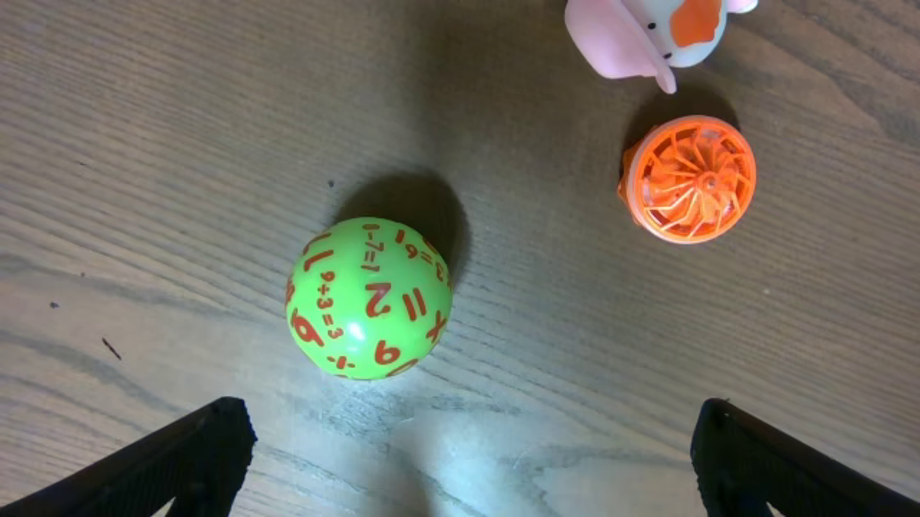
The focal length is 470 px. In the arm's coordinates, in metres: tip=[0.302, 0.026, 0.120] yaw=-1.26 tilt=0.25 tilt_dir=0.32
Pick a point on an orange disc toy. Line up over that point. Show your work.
Orange disc toy: at (687, 181)
Spot straight below the gripper: (462, 273)
Offset right in the picture: about 0.090 m
Offset up in the picture: about 0.046 m
Picture right, in the arm's axes = (cos(yaw), sin(yaw)) = (cos(-1.26), sin(-1.26)) = (0.306, -0.952)
Picture up, in the arm's axes = (-sin(yaw), cos(yaw)) = (0.952, 0.306)
Move = offset right * picture right + offset up * picture up = 0.090 * (0.306, -0.952) + 0.046 * (0.952, 0.306) = (0.071, -0.072) m
New position = tip + move = (0.302, 0.026) + (0.071, -0.072) = (0.373, -0.046) m
Distance to move = sqrt(0.071^2 + (-0.072)^2) = 0.101 m
Lined up before moving (within 0.02 m)? 0.101 >= 0.02, so no
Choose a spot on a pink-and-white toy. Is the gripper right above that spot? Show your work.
Pink-and-white toy: at (640, 36)
Spot straight below the gripper: (462, 273)
Offset right in the picture: about 0.061 m
Offset up in the picture: about 0.096 m
Picture right, in the arm's axes = (cos(yaw), sin(yaw)) = (cos(-1.26), sin(-1.26)) = (0.306, -0.952)
Picture up, in the arm's axes = (-sin(yaw), cos(yaw)) = (0.952, 0.306)
Move = offset right * picture right + offset up * picture up = 0.061 * (0.306, -0.952) + 0.096 * (0.952, 0.306) = (0.110, -0.029) m
New position = tip + move = (0.302, 0.026) + (0.110, -0.029) = (0.412, -0.003) m
Distance to move = sqrt(0.110^2 + (-0.029)^2) = 0.114 m
Lined up (within 0.02 m)? 0.114 >= 0.02, so no
